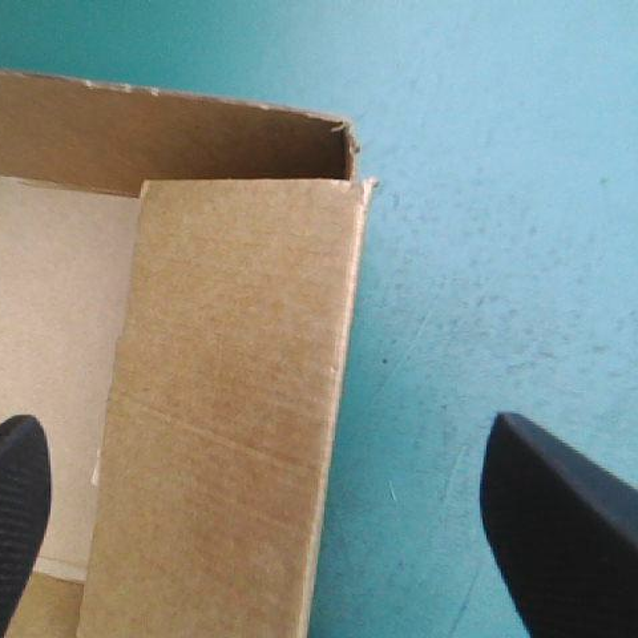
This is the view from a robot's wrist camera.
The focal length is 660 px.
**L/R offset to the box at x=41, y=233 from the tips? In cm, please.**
10.3 centimetres to the left

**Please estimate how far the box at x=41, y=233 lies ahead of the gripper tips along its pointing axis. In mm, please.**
Around 198 millimetres

